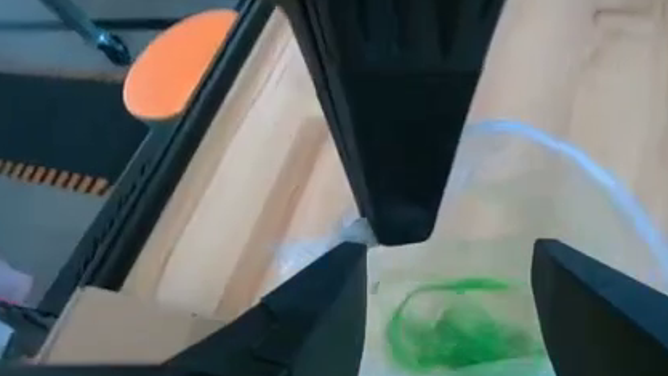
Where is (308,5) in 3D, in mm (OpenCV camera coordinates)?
(-4, -33, 96)

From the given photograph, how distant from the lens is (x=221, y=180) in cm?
45.4

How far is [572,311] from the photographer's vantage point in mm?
81

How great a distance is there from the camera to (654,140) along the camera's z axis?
1.028 ft

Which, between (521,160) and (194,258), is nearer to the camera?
(521,160)

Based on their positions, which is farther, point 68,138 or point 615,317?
point 68,138

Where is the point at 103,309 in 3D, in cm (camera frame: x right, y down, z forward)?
(-14.8, 7.9, 36.2)

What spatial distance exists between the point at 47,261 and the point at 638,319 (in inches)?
76.57

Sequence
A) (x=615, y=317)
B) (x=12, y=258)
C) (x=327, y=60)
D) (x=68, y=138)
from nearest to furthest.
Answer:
(x=615, y=317), (x=327, y=60), (x=12, y=258), (x=68, y=138)

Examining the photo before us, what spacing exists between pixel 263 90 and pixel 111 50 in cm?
196.4

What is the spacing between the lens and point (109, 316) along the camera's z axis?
357 millimetres

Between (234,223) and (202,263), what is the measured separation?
3.8cm

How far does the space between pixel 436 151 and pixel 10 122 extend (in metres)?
2.583

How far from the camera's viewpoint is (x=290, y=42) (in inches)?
20.29

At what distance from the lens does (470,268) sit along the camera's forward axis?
1.064ft

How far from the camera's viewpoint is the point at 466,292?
31.7 centimetres

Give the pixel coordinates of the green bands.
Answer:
(446, 333)

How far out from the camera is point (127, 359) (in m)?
0.334
